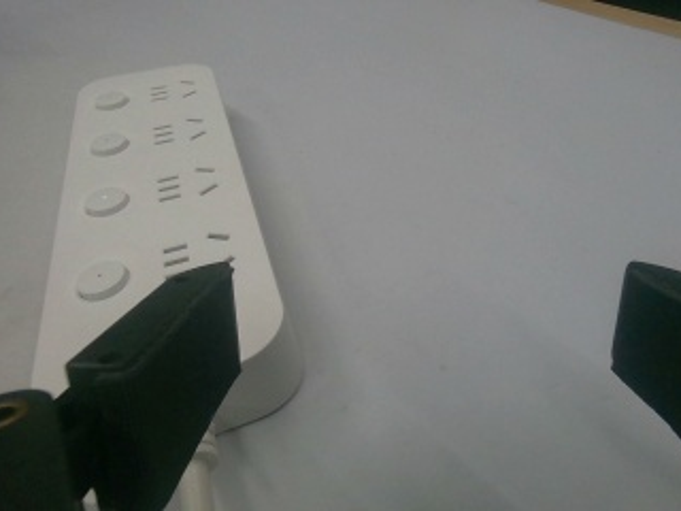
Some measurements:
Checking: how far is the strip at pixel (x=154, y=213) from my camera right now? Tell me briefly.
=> 17.4 cm.
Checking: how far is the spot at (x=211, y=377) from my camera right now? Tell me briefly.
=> 8.2 cm.
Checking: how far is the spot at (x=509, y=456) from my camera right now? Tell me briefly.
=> 13.2 cm.
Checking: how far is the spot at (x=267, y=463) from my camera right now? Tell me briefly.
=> 13.8 cm.
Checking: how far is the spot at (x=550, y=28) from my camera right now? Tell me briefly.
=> 36.3 cm.
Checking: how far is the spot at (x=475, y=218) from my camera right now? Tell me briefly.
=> 20.7 cm.
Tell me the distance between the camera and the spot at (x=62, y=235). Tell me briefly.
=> It's about 16.9 cm away.
